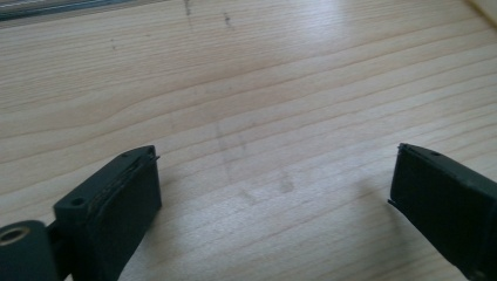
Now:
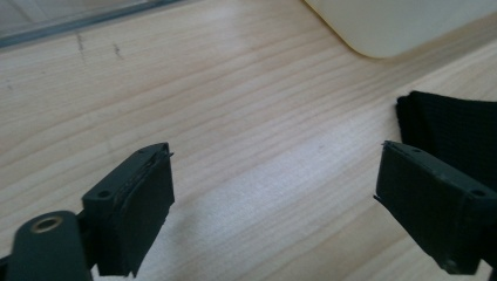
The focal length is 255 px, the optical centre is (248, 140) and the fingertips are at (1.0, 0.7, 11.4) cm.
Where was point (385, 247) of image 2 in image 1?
out of view
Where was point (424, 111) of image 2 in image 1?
out of view
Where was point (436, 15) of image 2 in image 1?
out of view
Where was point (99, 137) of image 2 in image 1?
[206, 116]
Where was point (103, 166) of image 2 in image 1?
[210, 153]
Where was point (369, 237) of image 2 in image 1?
out of view
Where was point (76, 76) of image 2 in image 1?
[182, 43]
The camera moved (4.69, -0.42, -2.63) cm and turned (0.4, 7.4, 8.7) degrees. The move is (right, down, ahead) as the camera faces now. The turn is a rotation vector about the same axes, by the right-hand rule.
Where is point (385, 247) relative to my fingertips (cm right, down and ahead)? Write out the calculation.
In image 1: out of view, so can't triangulate
Depth by eye ≈ 12.2 cm
Right of the camera = (x - centre x) * depth / focal length = (385 - 248) * 12.2 / 255 = 6.6 cm
Down from the camera = (y - centre y) * depth / focal length = (247 - 140) * 12.2 / 255 = 5.1 cm
Offset = (right, down, depth) - fingertips = (6.6, 5.1, 12.2) - (1.0, 0.7, 11.4) = (5.6, 4.4, 0.8) cm
Between the fingers? no
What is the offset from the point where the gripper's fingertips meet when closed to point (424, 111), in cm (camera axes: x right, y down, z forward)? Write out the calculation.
In image 1: out of view, so can't triangulate
Depth by eye ≈ 15.1 cm
Right of the camera = (x - centre x) * depth / focal length = (424 - 248) * 15.1 / 255 = 10.4 cm
Down from the camera = (y - centre y) * depth / focal length = (111 - 140) * 15.1 / 255 = -1.7 cm
Offset = (right, down, depth) - fingertips = (10.4, -1.7, 15.1) - (1.0, 0.7, 11.4) = (9.4, -2.4, 3.7) cm
Between the fingers? no
